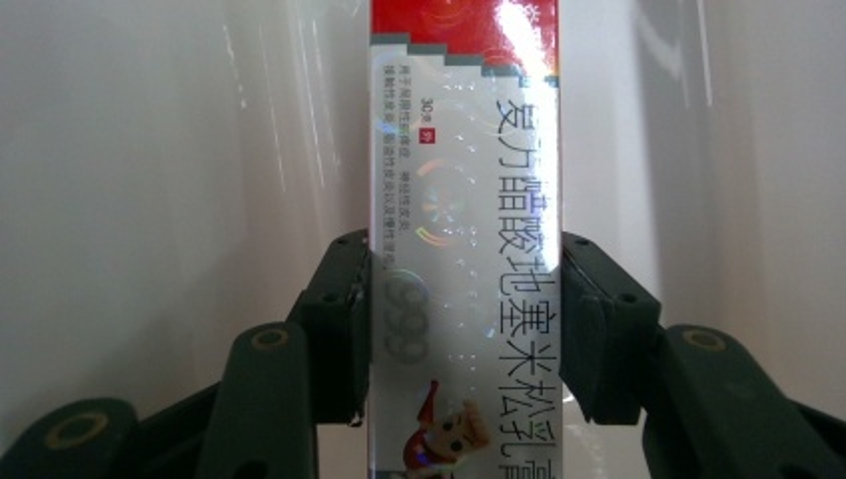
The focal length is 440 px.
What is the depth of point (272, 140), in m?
0.171
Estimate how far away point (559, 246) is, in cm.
8.7
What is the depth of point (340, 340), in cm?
7.3
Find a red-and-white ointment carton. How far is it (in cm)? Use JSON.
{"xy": [465, 164], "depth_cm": 8.7}
